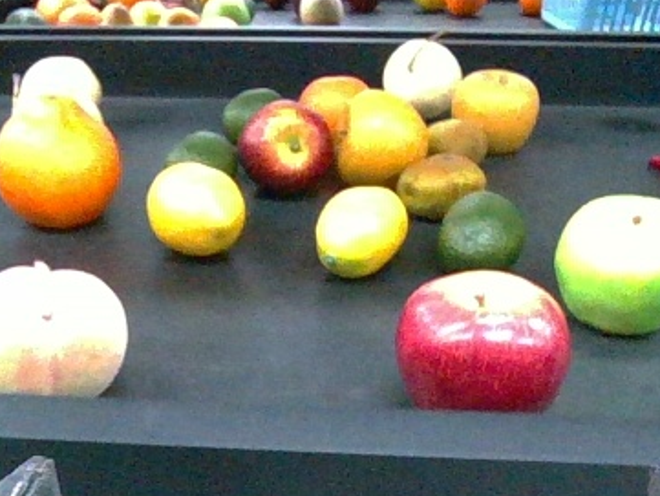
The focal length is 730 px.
Which one's further back, pixel <324, 282> or pixel <280, 183>? -> pixel <280, 183>
Estimate, in the real 3D scene, the distance from pixel <280, 183> to pixel <68, 154>. -> 173 millimeters
What is the distance between the camera and pixel <68, 154>? -> 542 millimeters
Compared with pixel <203, 150>, is pixel <631, 302> closer to the camera? Reply YES or NO. -> YES
Please tell me the depth of pixel <549, 313> as seen from the camera. -> 335 millimeters
